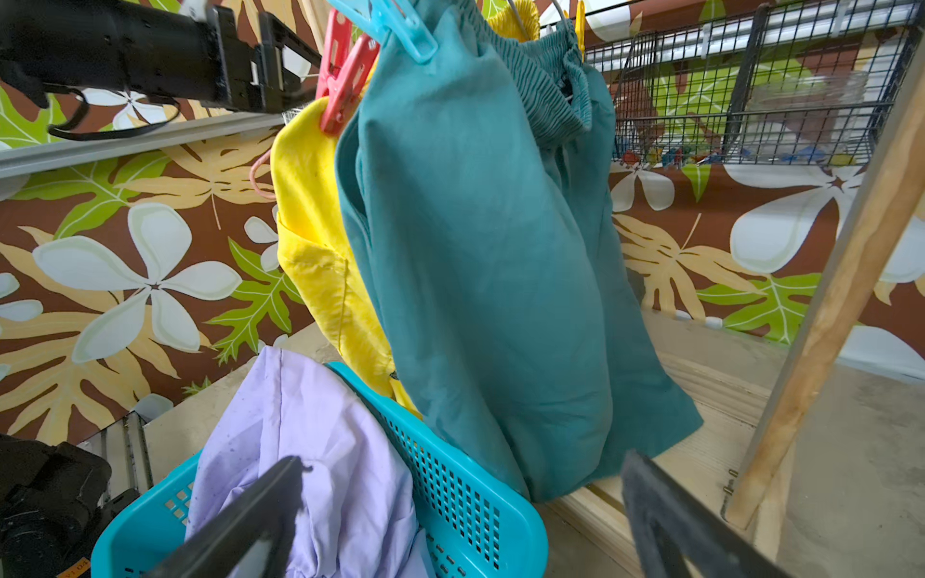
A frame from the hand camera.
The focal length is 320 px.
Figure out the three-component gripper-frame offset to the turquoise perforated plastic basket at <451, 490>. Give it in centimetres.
1.1 centimeters to the left / 21.6 centimeters down / 13.7 centimeters forward
